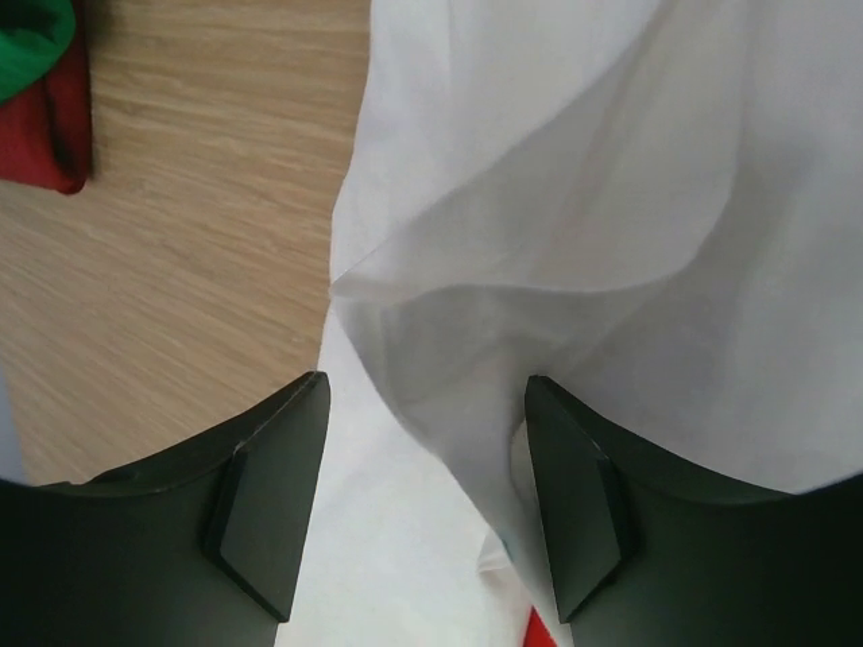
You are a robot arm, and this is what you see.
Lining my fingers up with the green t-shirt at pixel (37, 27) takes a sideways move of 14.7 cm left.
Distance from the fingertips to the white cloth at pixel (600, 196): 6.9 cm.
Along the tool axis, the green t-shirt sits beyond the tool tip by 12.9 cm.
